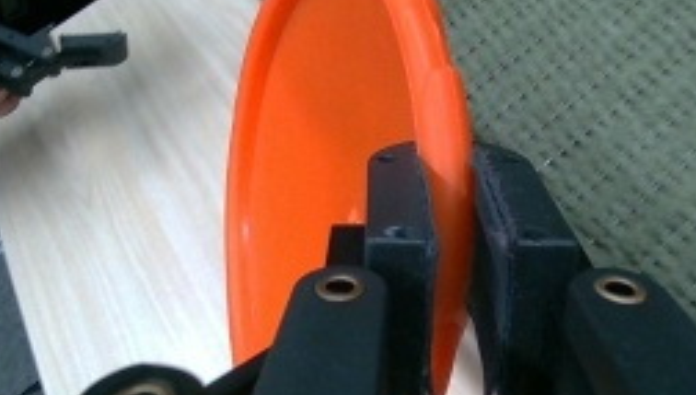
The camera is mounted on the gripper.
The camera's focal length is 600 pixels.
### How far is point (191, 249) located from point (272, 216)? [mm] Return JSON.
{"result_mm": 172}

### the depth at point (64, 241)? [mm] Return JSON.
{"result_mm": 438}

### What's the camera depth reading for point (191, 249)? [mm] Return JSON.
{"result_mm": 398}

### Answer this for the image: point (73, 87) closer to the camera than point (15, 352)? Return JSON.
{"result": true}

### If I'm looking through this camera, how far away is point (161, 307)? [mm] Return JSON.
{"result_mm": 385}

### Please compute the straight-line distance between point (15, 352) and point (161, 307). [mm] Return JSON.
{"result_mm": 1110}

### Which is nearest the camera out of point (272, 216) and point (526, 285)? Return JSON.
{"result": "point (526, 285)"}

